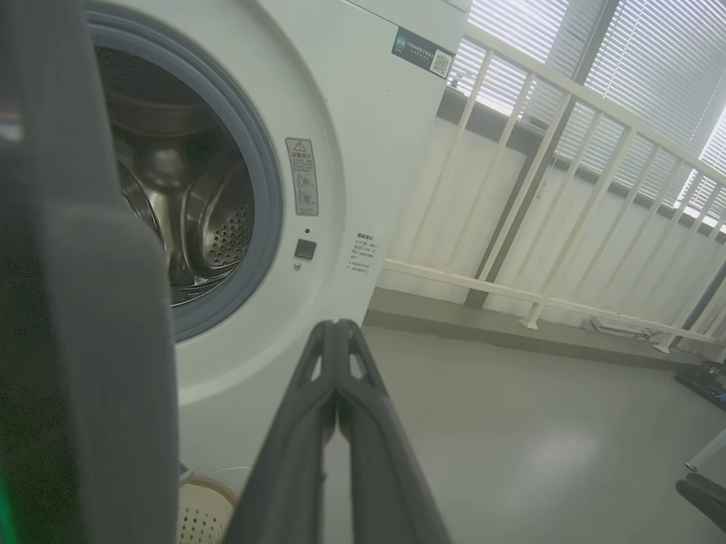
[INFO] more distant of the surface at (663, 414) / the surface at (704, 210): The surface at (704, 210)
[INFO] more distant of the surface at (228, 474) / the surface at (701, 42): The surface at (701, 42)
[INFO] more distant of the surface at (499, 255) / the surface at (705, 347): The surface at (705, 347)
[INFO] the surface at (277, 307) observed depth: 1.5 ft
